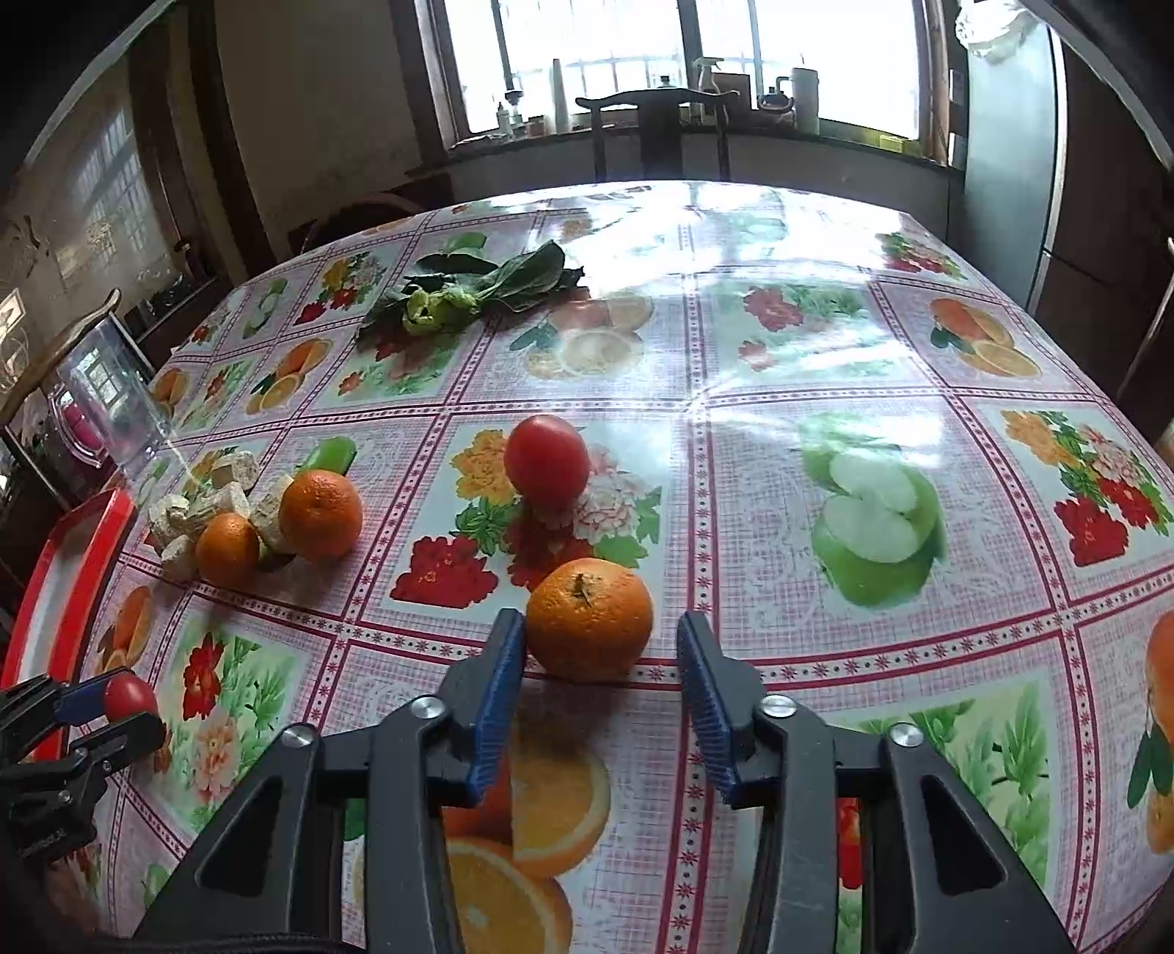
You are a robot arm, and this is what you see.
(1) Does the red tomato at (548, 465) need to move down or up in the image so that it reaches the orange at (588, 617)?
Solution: Down.
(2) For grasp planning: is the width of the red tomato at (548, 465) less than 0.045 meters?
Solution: Yes.
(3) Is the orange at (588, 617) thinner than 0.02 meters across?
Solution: No.
